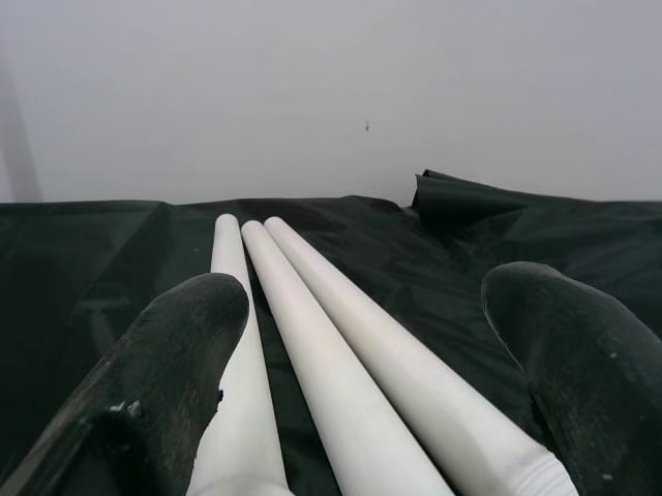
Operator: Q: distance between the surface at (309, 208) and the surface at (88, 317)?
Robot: 0.285 m
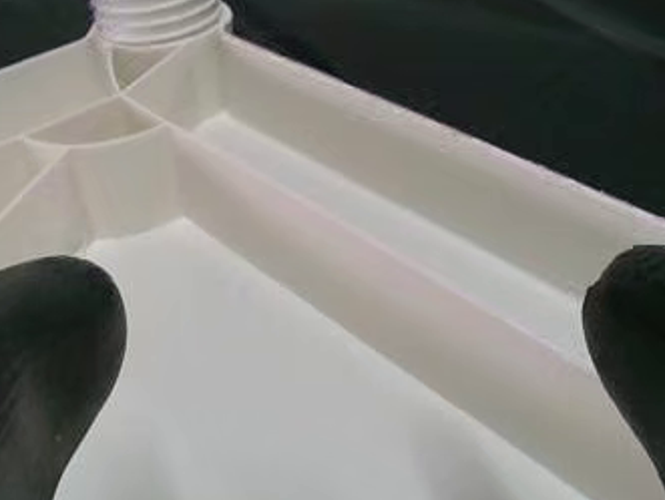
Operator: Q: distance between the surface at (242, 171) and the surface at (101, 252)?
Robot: 0.057 m
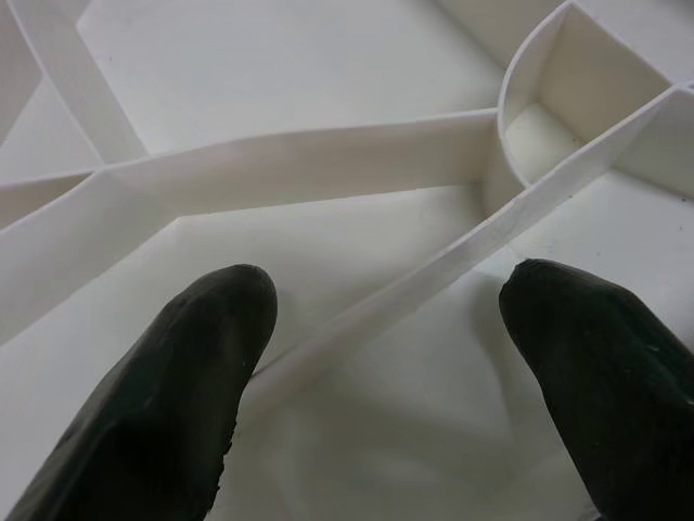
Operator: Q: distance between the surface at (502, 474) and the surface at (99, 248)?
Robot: 0.119 m
